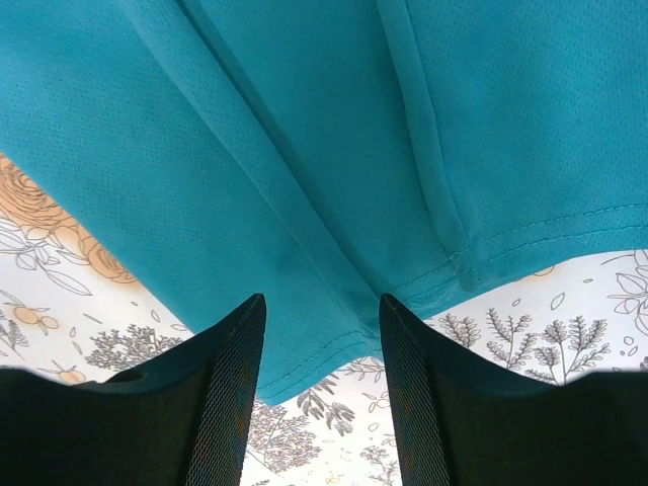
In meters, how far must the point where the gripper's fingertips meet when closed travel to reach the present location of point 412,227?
0.044

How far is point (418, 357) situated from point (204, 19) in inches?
4.25

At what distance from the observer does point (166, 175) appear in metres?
0.141

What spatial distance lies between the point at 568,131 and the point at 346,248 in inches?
3.31

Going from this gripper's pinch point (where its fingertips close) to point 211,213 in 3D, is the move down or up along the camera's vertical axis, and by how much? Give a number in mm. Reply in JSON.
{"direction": "up", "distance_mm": 32}

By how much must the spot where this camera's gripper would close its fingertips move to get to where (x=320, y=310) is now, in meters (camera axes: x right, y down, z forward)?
(0.000, 0.008, 0.021)

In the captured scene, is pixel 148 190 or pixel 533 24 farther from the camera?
pixel 148 190

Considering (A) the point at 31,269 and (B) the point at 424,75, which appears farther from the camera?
(A) the point at 31,269

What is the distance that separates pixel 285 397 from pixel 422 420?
122 mm

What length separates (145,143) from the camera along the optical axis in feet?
0.440

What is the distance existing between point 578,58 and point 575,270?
0.285ft

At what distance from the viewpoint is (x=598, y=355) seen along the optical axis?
0.628 feet

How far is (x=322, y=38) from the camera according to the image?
0.115m

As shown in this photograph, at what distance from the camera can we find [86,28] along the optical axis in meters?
0.115

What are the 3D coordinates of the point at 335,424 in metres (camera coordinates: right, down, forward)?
(0.007, 0.104, 0.233)

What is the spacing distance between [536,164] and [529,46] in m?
0.038

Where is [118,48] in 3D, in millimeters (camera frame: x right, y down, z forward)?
(-61, -60, 117)

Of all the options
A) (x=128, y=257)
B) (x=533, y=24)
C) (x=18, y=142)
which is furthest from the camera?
(x=128, y=257)

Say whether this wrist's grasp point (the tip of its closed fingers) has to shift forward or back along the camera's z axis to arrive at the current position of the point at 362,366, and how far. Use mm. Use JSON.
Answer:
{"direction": "forward", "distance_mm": 53}

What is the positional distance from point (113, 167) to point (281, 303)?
82mm

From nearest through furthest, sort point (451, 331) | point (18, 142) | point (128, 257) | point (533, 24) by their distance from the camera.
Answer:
point (533, 24) < point (18, 142) < point (128, 257) < point (451, 331)

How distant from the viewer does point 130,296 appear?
181 millimetres

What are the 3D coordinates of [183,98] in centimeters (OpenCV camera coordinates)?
(-4.5, -4.7, 12.5)

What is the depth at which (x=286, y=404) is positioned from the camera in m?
0.224

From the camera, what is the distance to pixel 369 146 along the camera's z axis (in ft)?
0.435

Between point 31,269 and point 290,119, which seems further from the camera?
point 31,269

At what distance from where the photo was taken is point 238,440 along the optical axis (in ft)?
0.342
